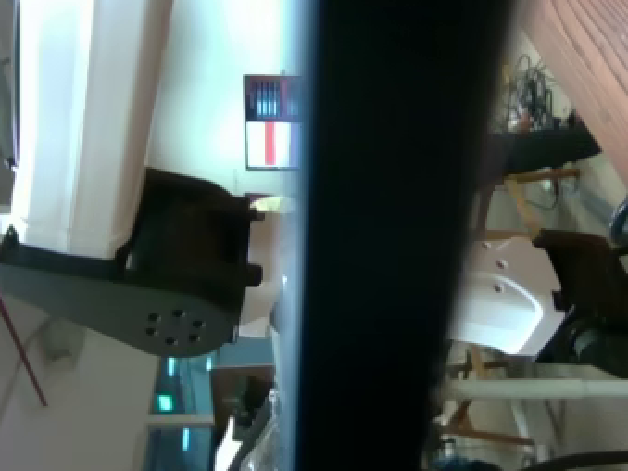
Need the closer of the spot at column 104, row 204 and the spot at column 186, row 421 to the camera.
the spot at column 104, row 204
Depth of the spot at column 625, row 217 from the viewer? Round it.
around 53 centimetres
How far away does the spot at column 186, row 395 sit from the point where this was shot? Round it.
around 515 centimetres
